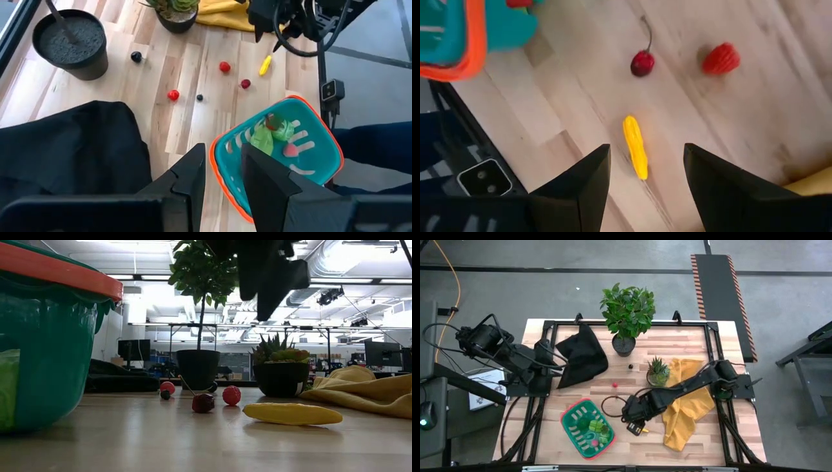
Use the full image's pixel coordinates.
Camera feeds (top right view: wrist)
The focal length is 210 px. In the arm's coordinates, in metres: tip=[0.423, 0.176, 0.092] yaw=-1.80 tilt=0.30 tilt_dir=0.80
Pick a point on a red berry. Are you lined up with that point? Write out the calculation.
Red berry: at (721, 58)
Spot straight below the gripper: (666, 116)
Offset right in the image ≈ 0.042 m
Offset up in the image ≈ 0.052 m
Image right, in the arm's axes = (cos(yaw), sin(yaw)) = (cos(-1.80), sin(-1.80)) = (-0.227, -0.974)
Image up, in the arm's axes = (-sin(yaw), cos(yaw)) = (0.974, -0.227)
Move = offset right × image right + offset up × image up = 0.042 × (-0.227, -0.974) + 0.052 × (0.974, -0.227) = (0.041, -0.053) m
Target = tip + move = (0.423, 0.176) + (0.041, -0.053) = (0.464, 0.123) m
Distance to move = √(0.041² + (-0.053)²) = 0.067 m
Lined up (within 0.02 m)? 0.067 ≥ 0.02, so no
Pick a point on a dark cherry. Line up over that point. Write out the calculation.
Dark cherry: at (642, 63)
Spot straight below the gripper: (666, 116)
Offset right in the image ≈ -0.020 m
Offset up in the image ≈ 0.048 m
Image right, in the arm's axes = (cos(yaw), sin(yaw)) = (cos(-1.80), sin(-1.80)) = (-0.227, -0.974)
Image up, in the arm's axes = (-sin(yaw), cos(yaw)) = (0.974, -0.227)
Move = offset right × image right + offset up × image up = -0.020 × (-0.227, -0.974) + 0.048 × (0.974, -0.227) = (0.051, 0.009) m
Target = tip + move = (0.423, 0.176) + (0.051, 0.009) = (0.474, 0.185) m
Distance to move = √(0.051² + 0.009²) = 0.052 m
Lined up already (within 0.02 m)? 0.052 ≥ 0.02, so no
